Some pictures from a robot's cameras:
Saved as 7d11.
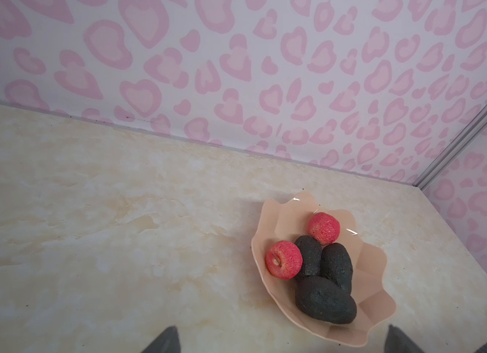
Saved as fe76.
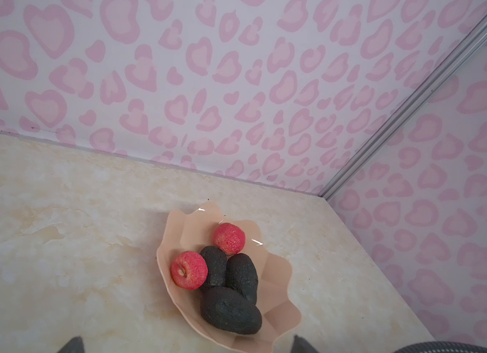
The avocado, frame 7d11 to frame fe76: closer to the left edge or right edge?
left edge
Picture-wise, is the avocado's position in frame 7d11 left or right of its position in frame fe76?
right
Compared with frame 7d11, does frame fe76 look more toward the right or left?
right
